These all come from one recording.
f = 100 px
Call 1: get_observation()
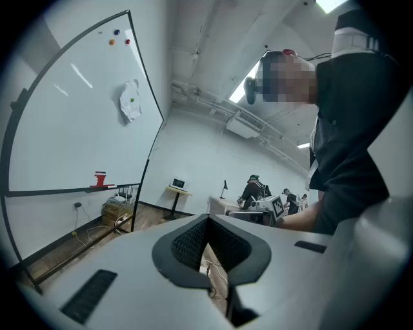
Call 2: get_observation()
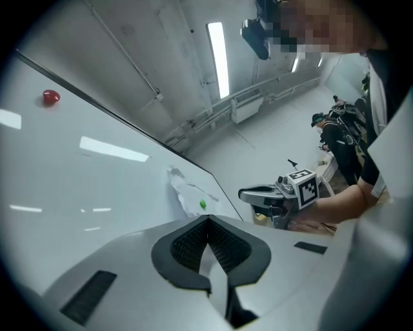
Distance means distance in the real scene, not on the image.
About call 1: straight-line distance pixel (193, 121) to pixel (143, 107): 228 cm.
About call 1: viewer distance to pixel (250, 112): 214 cm.
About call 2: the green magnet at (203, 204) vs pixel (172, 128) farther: Pixel (172, 128).
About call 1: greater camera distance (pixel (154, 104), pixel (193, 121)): Pixel (193, 121).
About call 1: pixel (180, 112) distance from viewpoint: 272 cm.
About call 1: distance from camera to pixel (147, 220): 169 cm.
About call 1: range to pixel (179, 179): 232 cm.
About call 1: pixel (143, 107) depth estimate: 70 cm.
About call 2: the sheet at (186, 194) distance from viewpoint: 25 cm.
